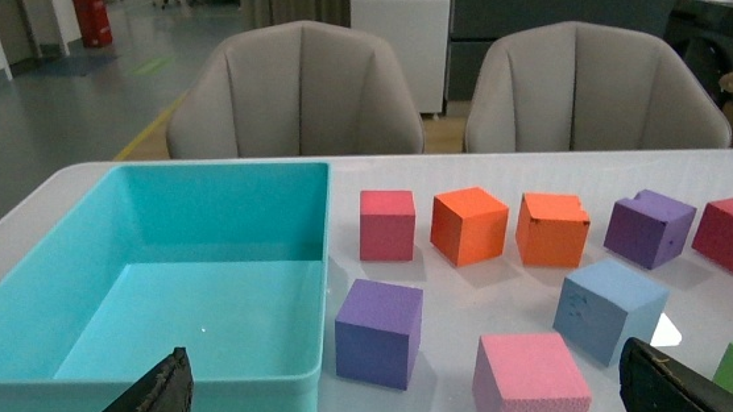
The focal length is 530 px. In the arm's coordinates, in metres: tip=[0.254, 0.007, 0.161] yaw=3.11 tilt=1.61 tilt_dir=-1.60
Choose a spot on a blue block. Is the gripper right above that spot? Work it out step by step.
Blue block: pixel (608, 309)
Spot straight below the gripper: below the picture
Gap right in the picture ≈ 0.210 m
Gap up in the picture ≈ 0.263 m
Picture right, in the arm's axes = (cos(yaw), sin(yaw)) = (cos(3.11), sin(3.11)) = (-1.000, 0.032)
Picture up, in the arm's axes = (-sin(yaw), cos(yaw)) = (-0.032, -1.000)
Move = gap right · picture right + gap up · picture up = 0.210 · (-1.000, 0.032) + 0.263 · (-0.032, -1.000) = (-0.218, -0.256) m
New position = tip + move = (0.254, 0.007) + (-0.218, -0.256) = (0.036, -0.249) m
Length of the move = √((-0.218)² + (-0.256)²) = 0.336 m
Lined up (within 0.02 m)? 0.336 ≥ 0.02, so no
